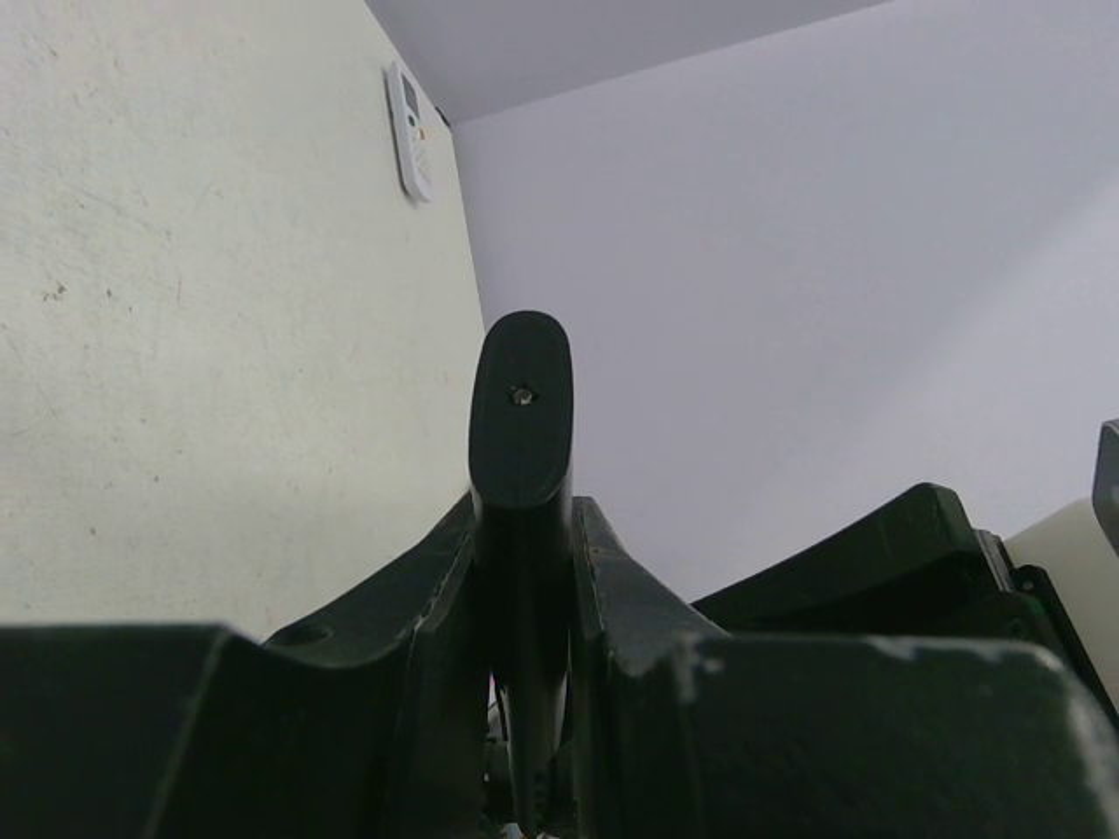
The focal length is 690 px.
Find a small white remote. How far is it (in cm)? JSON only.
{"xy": [403, 91], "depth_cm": 68.8}
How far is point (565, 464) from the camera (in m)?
0.088
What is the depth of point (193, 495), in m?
0.309
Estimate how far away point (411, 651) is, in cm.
6.6
